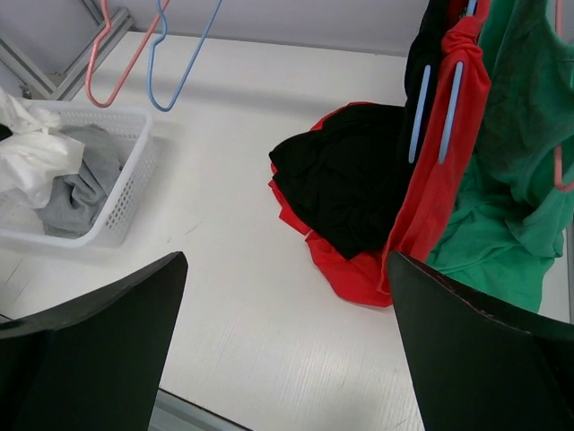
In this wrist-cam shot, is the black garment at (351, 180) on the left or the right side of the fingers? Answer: right
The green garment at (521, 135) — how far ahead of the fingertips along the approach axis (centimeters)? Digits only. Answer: 16.3
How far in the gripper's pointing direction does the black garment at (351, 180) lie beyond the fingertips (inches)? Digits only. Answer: 11.3
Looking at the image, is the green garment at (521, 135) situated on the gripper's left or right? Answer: right
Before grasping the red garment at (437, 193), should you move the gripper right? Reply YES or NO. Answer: YES
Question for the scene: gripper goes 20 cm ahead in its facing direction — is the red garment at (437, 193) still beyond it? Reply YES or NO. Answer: NO
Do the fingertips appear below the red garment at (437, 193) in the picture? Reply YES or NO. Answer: YES
